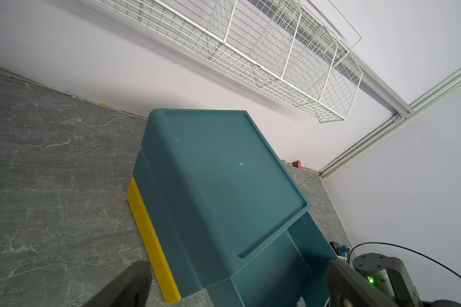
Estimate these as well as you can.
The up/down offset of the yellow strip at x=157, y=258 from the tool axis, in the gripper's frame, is 177mm down.
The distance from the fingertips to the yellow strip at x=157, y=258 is 260mm.
